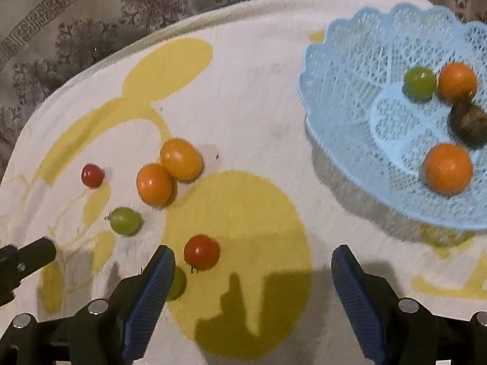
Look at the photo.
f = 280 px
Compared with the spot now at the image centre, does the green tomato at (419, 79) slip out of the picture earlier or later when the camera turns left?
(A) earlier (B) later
(A)

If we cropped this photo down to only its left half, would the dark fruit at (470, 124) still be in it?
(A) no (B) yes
(A)

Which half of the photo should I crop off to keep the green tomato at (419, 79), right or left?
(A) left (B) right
(A)

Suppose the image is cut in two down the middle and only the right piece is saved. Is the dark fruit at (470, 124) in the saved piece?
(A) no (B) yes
(B)

